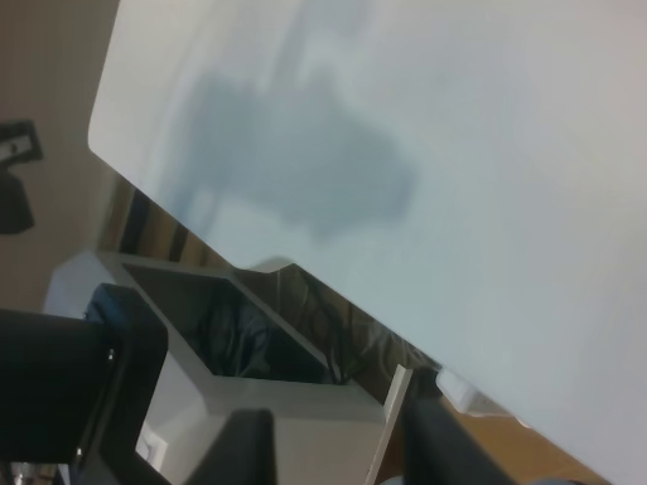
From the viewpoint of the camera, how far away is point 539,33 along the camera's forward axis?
1.093 ft

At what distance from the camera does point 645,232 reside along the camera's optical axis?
0.903 feet

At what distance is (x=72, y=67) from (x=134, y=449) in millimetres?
2017

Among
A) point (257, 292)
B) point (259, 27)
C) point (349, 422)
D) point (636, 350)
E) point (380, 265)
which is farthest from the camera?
point (257, 292)

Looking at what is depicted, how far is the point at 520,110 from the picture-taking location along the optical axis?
33.3cm

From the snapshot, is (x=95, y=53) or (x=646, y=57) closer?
(x=646, y=57)

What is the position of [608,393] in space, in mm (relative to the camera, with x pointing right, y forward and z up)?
(101, 275, -54)

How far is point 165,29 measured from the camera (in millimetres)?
682

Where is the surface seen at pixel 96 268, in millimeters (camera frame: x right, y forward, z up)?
(-526, 1756, -61)

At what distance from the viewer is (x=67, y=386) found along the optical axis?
483 mm

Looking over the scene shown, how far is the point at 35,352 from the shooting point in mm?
476

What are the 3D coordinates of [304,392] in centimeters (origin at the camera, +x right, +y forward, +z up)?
(-3.4, 136.4, -27.0)

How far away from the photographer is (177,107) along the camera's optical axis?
62.5cm

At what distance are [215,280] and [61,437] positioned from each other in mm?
1622

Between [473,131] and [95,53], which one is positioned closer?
[473,131]

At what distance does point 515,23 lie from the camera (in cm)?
34.5

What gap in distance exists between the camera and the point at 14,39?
2.193m

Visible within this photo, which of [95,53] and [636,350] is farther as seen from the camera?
[95,53]

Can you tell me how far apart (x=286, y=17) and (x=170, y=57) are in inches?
7.18

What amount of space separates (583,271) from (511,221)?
42 mm

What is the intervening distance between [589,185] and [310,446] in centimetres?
104.1

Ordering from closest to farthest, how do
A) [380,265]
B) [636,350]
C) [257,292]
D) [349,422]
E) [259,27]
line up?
[636,350] < [380,265] < [259,27] < [349,422] < [257,292]

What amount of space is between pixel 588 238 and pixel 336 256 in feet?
0.503
